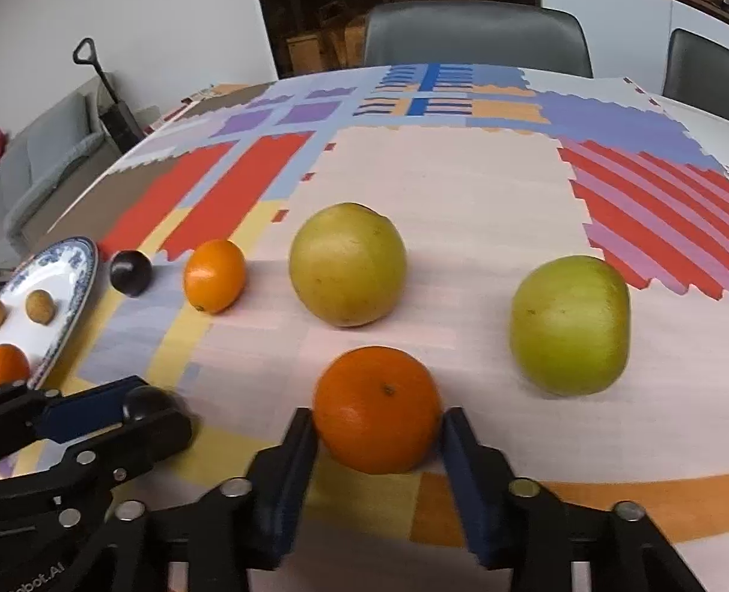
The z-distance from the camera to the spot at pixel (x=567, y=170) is 227 mm.
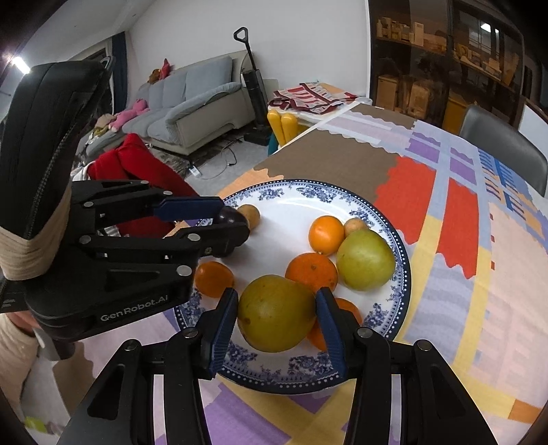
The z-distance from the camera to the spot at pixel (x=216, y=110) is 1511 mm.
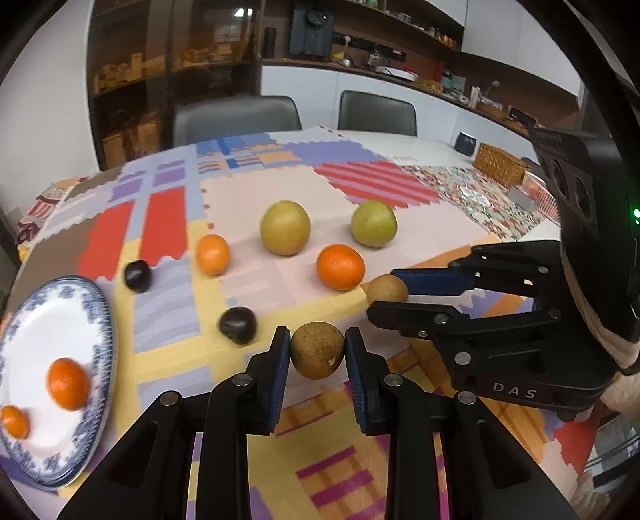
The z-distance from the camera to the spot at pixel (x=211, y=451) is 46 mm.
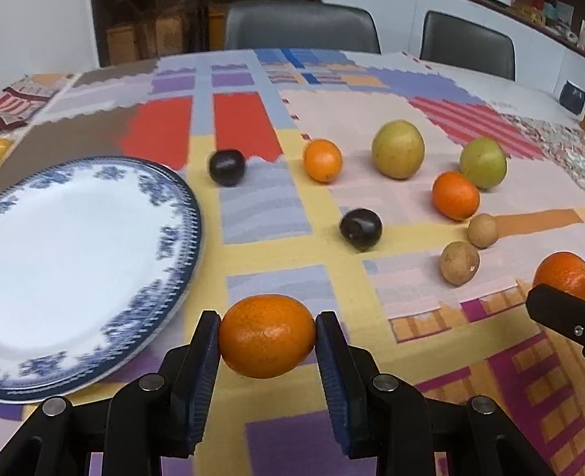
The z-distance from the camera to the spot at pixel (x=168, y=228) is 204 mm.
